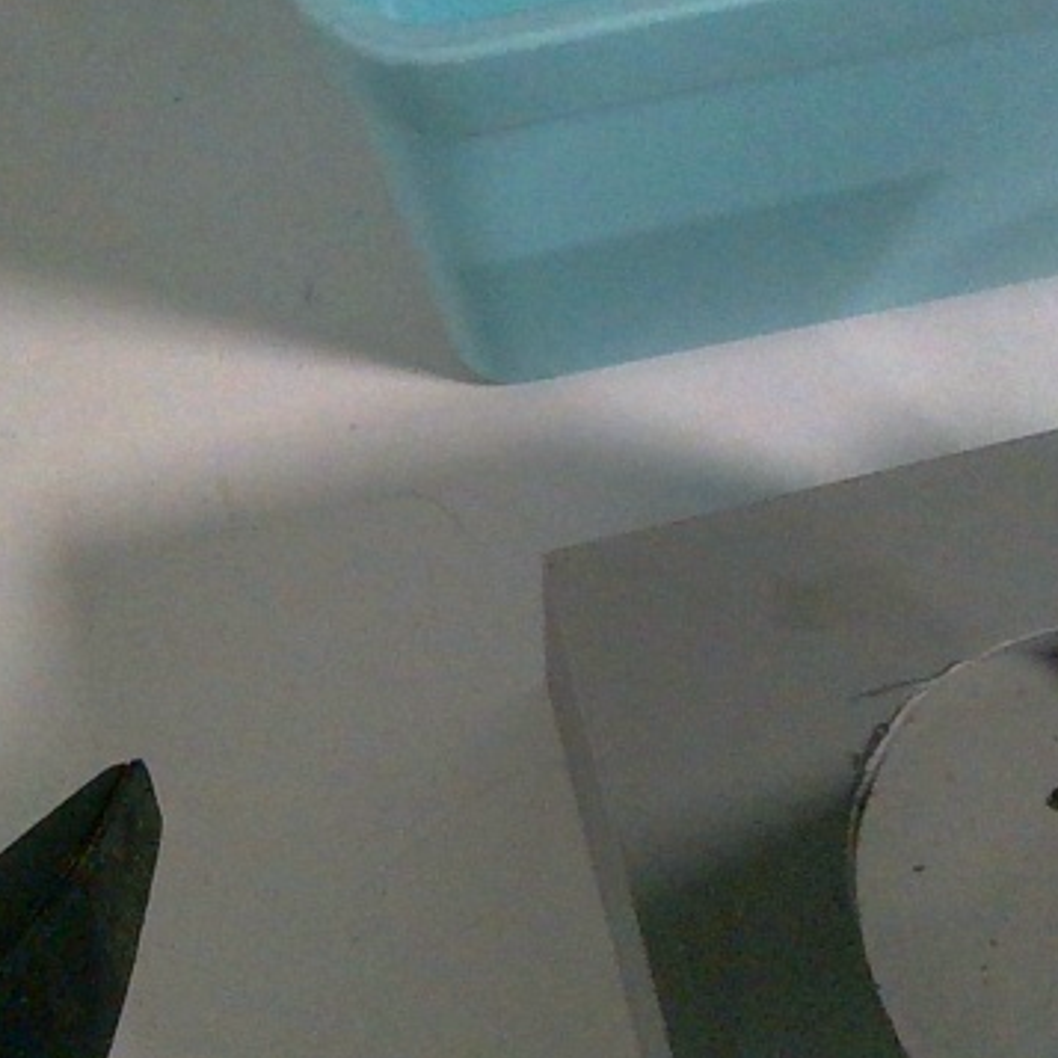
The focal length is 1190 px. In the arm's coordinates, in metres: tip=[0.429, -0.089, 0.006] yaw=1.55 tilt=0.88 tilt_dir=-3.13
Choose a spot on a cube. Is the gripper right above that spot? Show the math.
Cube: at (745, 689)
Where the gripper would land: (603, 790)
Gap right in the image: about 0.014 m
Gap up in the image: about 0.009 m
Image right, in the arm's axes = (cos(yaw), sin(yaw)) = (cos(1.55), sin(1.55)) = (0.021, 1.000)
Image up, in the arm's axes = (-sin(yaw), cos(yaw)) = (-1.000, 0.021)
Move = gap right * image right + gap up * image up = 0.014 * (0.021, 1.000) + 0.009 * (-1.000, 0.021) = (-0.009, 0.014) m
Target = tip + move = (0.429, -0.089) + (-0.009, 0.014) = (0.420, -0.075) m
Distance to move = sqrt((-0.009)^2 + 0.014^2) = 0.017 m
Lined up (within 0.02 m)? 0.017 < 0.02, so yes
